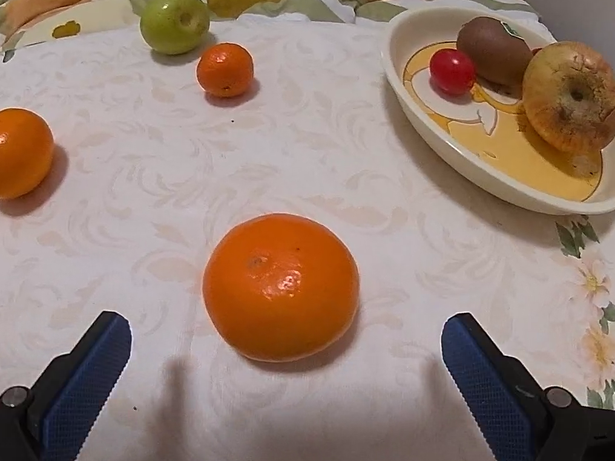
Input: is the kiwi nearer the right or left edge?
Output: Right
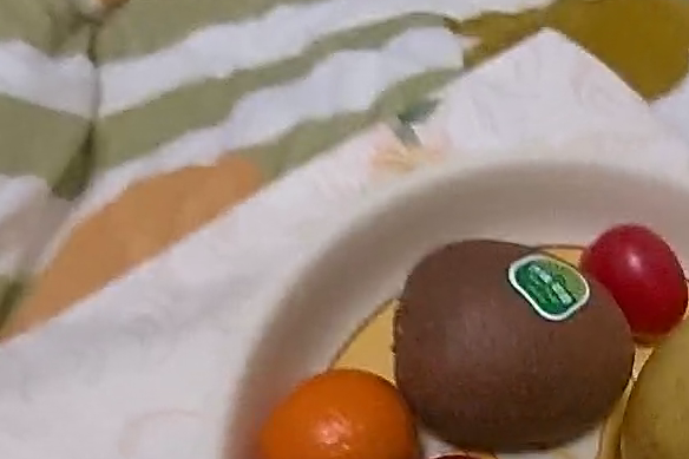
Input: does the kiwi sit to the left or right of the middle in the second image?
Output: Right
